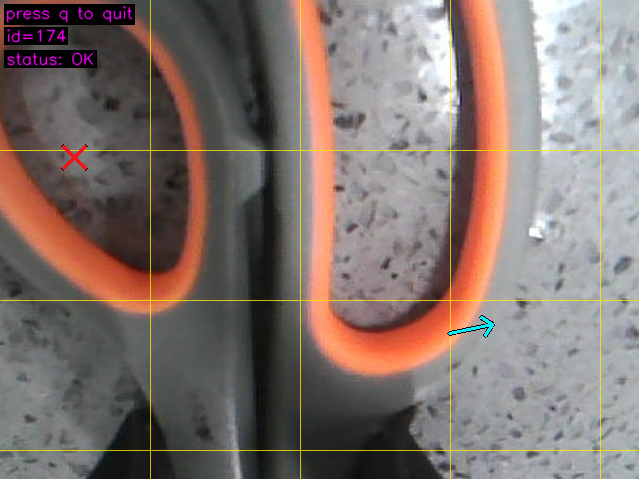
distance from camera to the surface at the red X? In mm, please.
107 mm

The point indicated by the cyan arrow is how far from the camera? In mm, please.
112 mm

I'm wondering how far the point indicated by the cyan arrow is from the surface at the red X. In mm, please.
64 mm

